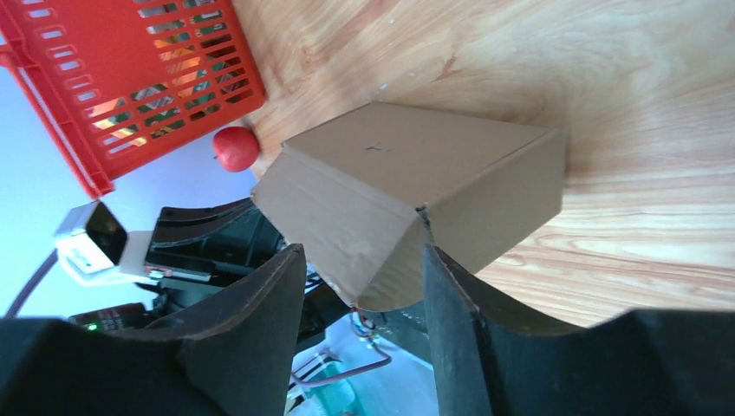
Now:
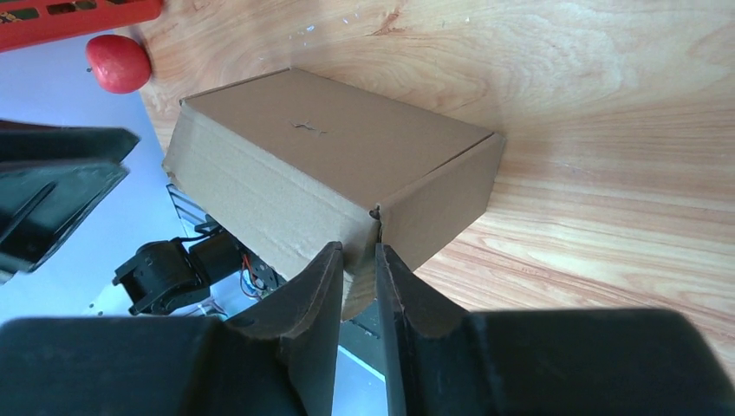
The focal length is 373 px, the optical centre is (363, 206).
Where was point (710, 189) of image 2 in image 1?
out of view
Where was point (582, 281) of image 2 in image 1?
[688, 268]
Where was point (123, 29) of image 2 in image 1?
[237, 120]
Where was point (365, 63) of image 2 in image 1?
[433, 105]
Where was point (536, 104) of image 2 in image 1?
[594, 106]
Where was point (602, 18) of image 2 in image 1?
[635, 19]
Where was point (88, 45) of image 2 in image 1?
[214, 138]
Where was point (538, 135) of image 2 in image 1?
[603, 133]
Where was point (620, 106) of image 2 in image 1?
[675, 90]
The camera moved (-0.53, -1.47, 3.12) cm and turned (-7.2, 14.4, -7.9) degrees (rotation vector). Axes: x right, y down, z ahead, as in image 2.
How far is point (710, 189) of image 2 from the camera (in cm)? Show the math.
In image 1: out of view, so can't triangulate
Depth by eye ≈ 13.8 cm
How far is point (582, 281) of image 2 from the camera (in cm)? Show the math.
In image 1: (688, 268)
Lens distortion: small
Corrected for the turn = (688, 268) rotated by (7.2, -14.4, 7.9) degrees = (541, 245)
Disparity in x = 541 − 582 = -41 px
Pixels from centre = 541 − 363 = 178 px
Depth = (focal length × move right − pixels from centre × move ahead) ÷ disparity = (373 × (-0.53) − 178 × 3.12) ÷ (-41) = (-197.69 − 555.36) ÷ (-41) = -753.05 ÷ (-41) = 18.4 cm
